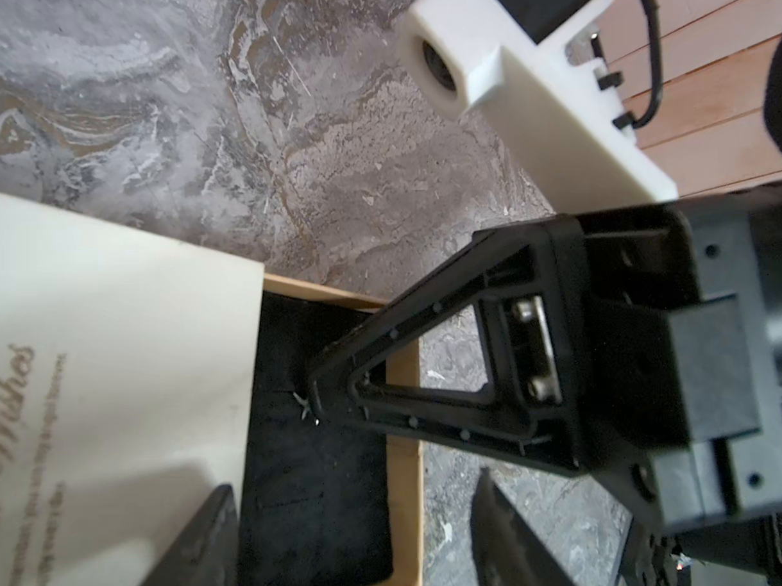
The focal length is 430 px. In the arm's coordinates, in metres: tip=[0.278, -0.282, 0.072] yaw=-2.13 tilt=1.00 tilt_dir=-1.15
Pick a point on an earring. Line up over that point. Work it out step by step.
Earring: at (302, 402)
Going straight down, the gripper lands at: (268, 476)
Error right in the image ~ 0.011 m
Error up in the image ~ 0.019 m
Image right, in the arm's axes = (cos(yaw), sin(yaw)) = (cos(-2.13), sin(-2.13)) = (-0.531, -0.848)
Image up, in the arm's axes = (-sin(yaw), cos(yaw)) = (0.848, -0.531)
Move = error right * image right + error up * image up = 0.011 * (-0.531, -0.848) + 0.019 * (0.848, -0.531) = (0.010, -0.019) m
Target = tip + move = (0.278, -0.282) + (0.010, -0.019) = (0.288, -0.301) m
Distance to move = sqrt(0.010**2 + (-0.019)**2) = 0.021 m
Lined up before the move (within 0.02 m)? 0.021 >= 0.02, so no
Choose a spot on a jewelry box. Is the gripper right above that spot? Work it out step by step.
Jewelry box: at (17, 274)
Going straight down, the gripper lands at: (268, 476)
Error right in the image ~ -0.066 m
Error up in the image ~ 0.040 m
Image right, in the arm's axes = (cos(yaw), sin(yaw)) = (cos(-2.13), sin(-2.13)) = (-0.531, -0.848)
Image up, in the arm's axes = (-sin(yaw), cos(yaw)) = (0.848, -0.531)
Move = error right * image right + error up * image up = -0.066 * (-0.531, -0.848) + 0.040 * (0.848, -0.531) = (0.069, 0.035) m
Target = tip + move = (0.278, -0.282) + (0.069, 0.035) = (0.347, -0.247) m
Distance to move = sqrt(0.069**2 + 0.035**2) = 0.077 m
Lined up (within 0.02 m)? 0.077 >= 0.02, so no
